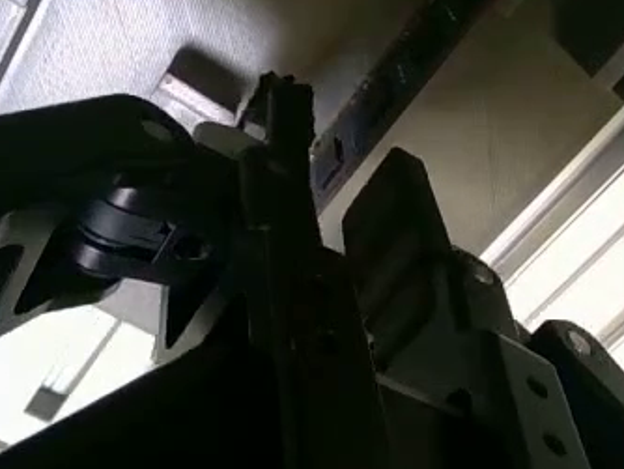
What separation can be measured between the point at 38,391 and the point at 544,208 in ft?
0.51

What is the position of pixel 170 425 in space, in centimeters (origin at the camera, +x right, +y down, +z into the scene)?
(-1.4, 1.9, 7.4)

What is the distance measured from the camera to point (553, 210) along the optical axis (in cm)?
18.9

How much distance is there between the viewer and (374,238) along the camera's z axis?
0.13 meters

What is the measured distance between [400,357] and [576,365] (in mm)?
25

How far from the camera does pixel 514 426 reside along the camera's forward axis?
0.276ft

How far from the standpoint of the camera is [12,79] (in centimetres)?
15.9

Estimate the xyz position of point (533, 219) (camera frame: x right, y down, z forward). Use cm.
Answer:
(5.7, -0.4, 19.0)

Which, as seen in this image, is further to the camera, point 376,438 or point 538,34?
point 538,34

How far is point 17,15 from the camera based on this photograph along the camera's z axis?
14.6cm

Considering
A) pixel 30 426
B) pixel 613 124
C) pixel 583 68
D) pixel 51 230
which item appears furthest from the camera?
pixel 30 426

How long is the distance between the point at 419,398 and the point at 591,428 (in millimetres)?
28

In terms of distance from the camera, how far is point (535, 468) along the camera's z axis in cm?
7.8

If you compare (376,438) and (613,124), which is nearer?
(376,438)

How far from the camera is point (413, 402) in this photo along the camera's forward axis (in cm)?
8.9

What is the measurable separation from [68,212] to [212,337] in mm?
25

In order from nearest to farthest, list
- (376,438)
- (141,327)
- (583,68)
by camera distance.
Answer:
(376,438) < (583,68) < (141,327)

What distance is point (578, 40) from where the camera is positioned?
0.15m

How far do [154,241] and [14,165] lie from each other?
0.90 inches

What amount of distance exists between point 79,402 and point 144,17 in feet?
0.41

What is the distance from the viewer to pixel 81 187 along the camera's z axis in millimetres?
95

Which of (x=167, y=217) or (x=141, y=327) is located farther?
(x=141, y=327)

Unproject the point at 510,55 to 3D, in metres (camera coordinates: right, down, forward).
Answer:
(0.043, -0.039, 0.158)
